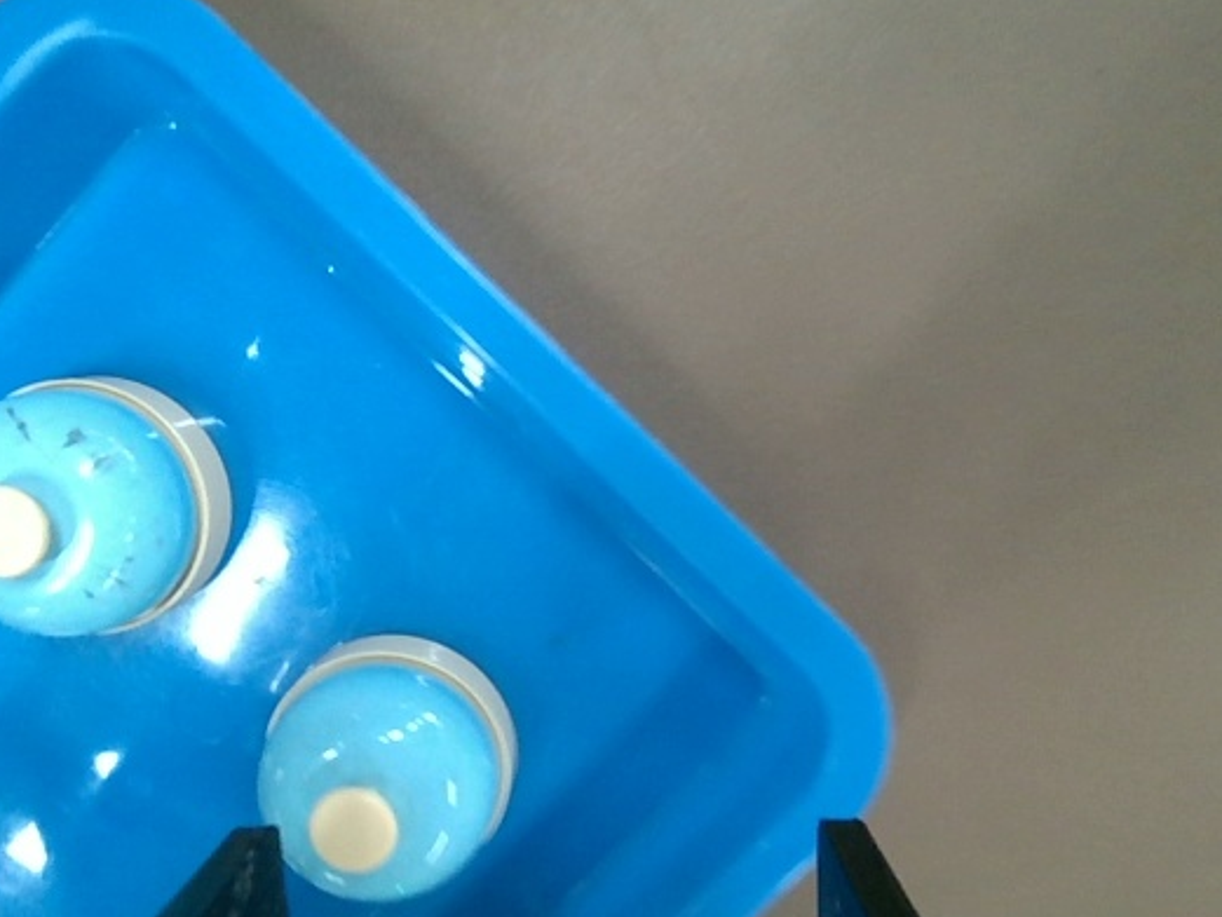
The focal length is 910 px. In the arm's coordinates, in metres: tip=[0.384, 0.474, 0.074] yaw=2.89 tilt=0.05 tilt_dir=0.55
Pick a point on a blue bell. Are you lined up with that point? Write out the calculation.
Blue bell: pixel (383, 777)
Where the gripper would land: (578, 686)
Error right in the picture ≈ -0.042 m
Error up in the picture ≈ -0.007 m
Picture right, in the arm's axes = (cos(yaw), sin(yaw)) = (cos(2.89), sin(2.89)) = (-0.969, 0.249)
Picture up, in the arm's axes = (-sin(yaw), cos(yaw)) = (-0.249, -0.969)
Move = error right · picture right + error up · picture up = -0.042 · (-0.969, 0.249) + (-0.007) · (-0.249, -0.969) = (0.042, -0.004) m
Target = tip + move = (0.384, 0.474) + (0.042, -0.004) = (0.426, 0.470) m
Distance to move = √(0.042² + (-0.004)²) = 0.042 m
Lined up (within 0.02 m)? 0.042 ≥ 0.02, so no
